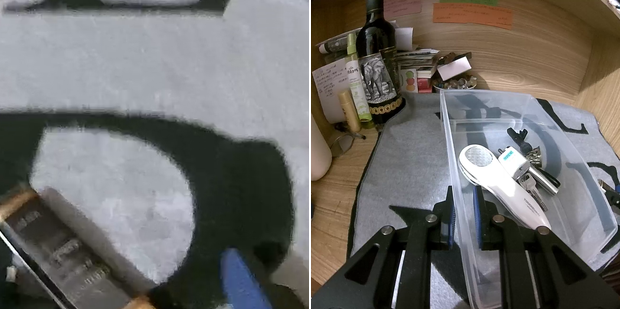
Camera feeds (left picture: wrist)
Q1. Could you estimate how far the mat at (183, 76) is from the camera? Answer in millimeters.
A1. About 201 mm

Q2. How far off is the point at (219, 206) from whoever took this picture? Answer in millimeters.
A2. About 149 mm

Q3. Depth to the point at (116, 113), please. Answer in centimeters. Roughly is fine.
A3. About 18 cm

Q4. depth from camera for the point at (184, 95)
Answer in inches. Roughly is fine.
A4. About 8 in

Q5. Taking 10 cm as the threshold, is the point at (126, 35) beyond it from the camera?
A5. Yep

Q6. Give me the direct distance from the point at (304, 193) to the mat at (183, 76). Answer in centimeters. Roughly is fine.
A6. About 9 cm

